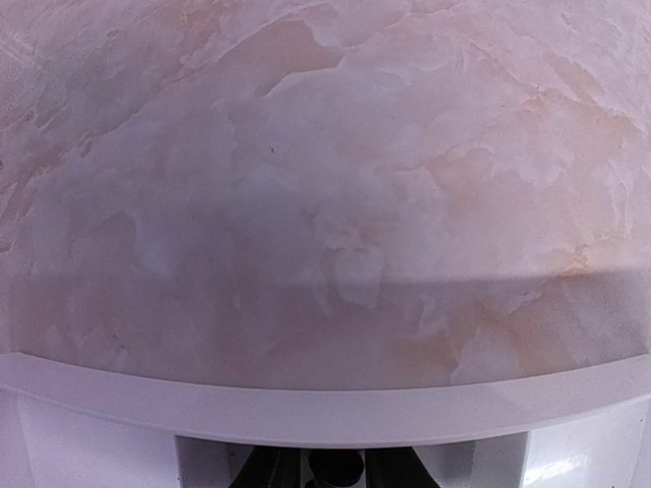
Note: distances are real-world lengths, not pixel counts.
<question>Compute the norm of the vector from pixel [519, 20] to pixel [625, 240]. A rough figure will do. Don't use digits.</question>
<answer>nine centimetres</answer>
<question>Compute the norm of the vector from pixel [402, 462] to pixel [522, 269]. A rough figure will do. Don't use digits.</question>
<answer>seven centimetres</answer>
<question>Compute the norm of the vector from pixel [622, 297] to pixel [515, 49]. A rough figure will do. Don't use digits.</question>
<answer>ten centimetres</answer>
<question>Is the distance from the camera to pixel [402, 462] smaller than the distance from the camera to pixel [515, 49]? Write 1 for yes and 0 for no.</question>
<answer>1</answer>
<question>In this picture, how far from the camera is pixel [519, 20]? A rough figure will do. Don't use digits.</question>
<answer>eleven centimetres</answer>
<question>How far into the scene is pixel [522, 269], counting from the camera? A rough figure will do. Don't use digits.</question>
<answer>ten centimetres</answer>
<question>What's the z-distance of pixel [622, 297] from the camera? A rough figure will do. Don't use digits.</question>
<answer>ten centimetres</answer>
